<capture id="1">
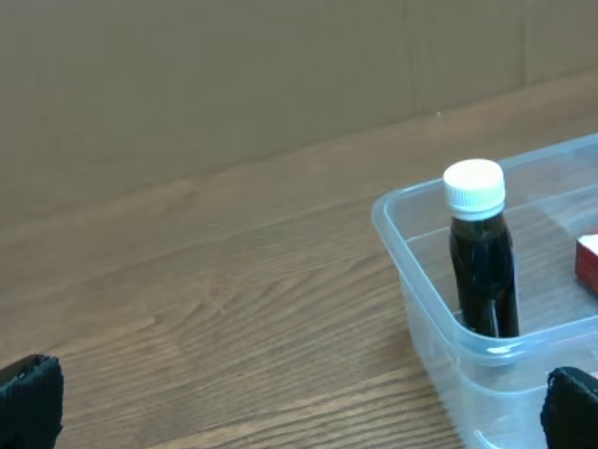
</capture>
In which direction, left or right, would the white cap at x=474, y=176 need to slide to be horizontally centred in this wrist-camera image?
left

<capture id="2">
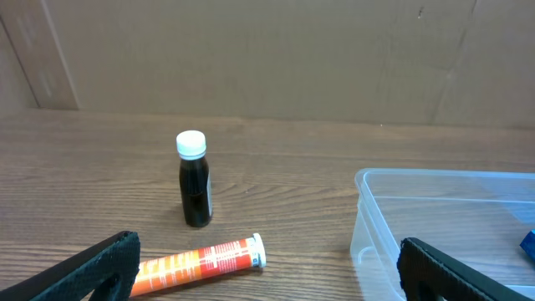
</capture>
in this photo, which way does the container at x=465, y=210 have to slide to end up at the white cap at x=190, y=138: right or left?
left

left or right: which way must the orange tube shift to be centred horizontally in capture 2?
right

